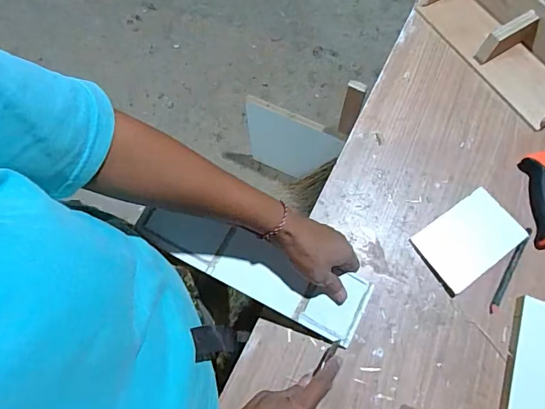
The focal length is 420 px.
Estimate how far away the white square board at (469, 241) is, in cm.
51.5
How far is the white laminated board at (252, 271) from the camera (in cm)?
44.9
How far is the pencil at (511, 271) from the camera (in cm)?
50.2
